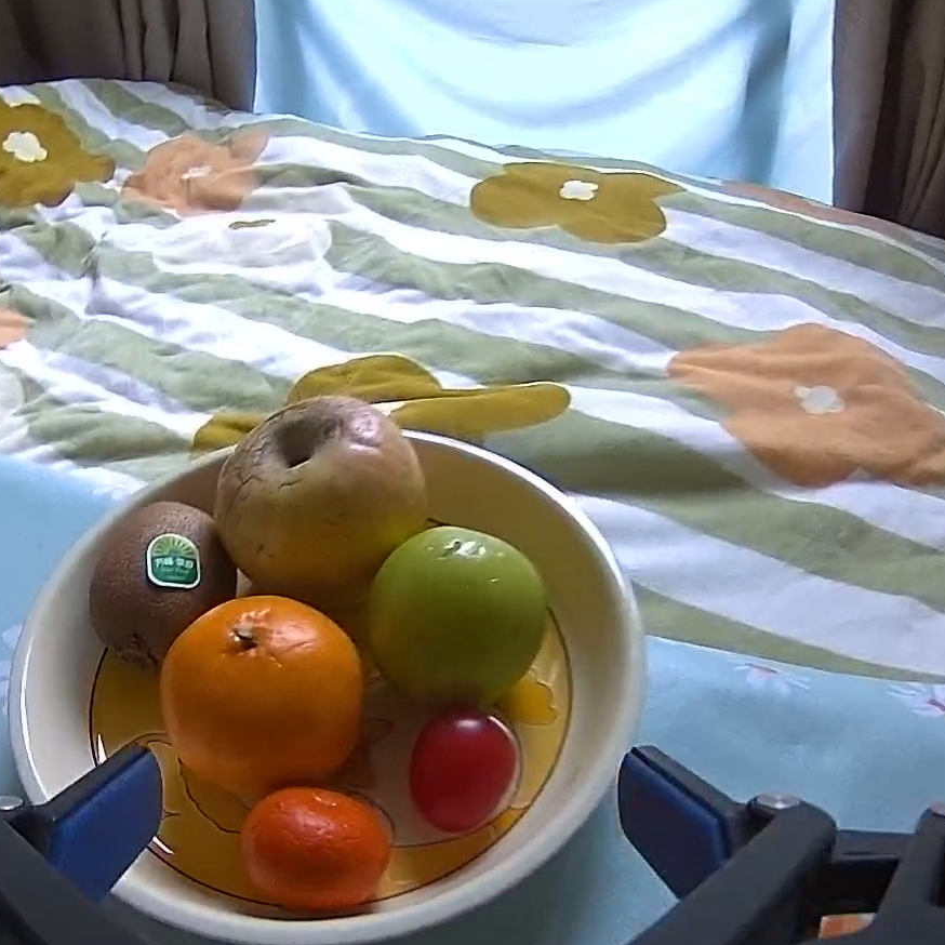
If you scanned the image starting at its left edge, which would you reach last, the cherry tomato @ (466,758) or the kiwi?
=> the cherry tomato
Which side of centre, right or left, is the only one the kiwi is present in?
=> left
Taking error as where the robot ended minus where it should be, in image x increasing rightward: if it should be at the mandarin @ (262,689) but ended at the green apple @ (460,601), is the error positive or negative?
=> positive
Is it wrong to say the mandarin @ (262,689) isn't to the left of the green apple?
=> yes
